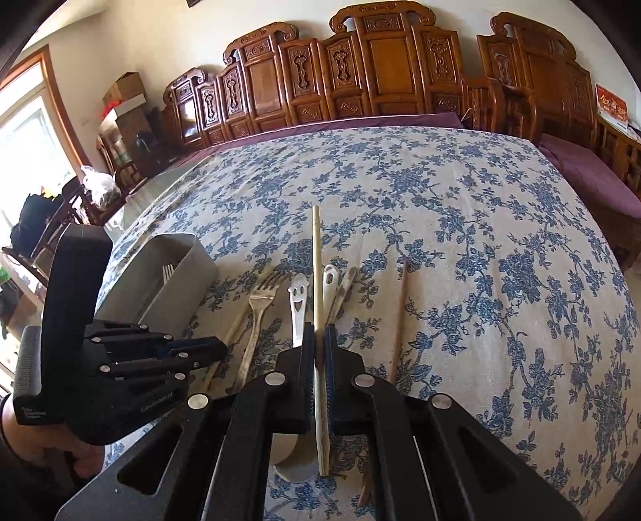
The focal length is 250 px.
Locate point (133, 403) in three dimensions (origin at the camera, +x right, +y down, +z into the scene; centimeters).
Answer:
(-9.5, 6.8, 8.5)

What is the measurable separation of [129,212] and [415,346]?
35.28 inches

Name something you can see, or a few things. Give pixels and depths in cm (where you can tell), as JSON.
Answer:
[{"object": "purple cushioned bench", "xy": [589, 176]}, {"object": "tray", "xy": [176, 244], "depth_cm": 29.1}]

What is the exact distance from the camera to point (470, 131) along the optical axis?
43.5 centimetres

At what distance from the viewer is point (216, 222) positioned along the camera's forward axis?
0.374 metres

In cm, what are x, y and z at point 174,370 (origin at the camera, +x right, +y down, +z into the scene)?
(-9.6, 6.6, 13.3)

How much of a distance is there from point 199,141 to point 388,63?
53.56 inches

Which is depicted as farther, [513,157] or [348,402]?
[513,157]

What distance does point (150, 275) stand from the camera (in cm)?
29.2

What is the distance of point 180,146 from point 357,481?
7.028ft

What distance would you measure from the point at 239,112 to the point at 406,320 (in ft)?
5.153

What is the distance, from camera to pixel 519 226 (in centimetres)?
21.8

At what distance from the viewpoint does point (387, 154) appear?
402 millimetres

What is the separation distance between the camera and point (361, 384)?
0.256ft

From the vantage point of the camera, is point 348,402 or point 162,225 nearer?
point 348,402

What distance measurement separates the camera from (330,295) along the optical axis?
0.214m

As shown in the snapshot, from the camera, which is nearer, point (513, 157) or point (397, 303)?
point (397, 303)

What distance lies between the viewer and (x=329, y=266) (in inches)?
8.67
